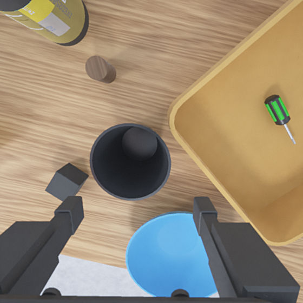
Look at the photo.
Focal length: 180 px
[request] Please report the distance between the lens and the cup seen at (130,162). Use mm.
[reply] About 293 mm.
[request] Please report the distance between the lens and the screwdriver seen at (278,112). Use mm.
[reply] About 255 mm.
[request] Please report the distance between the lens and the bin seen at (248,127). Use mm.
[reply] About 282 mm.
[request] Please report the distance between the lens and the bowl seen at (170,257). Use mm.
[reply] About 353 mm.
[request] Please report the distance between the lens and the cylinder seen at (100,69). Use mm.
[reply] About 227 mm.
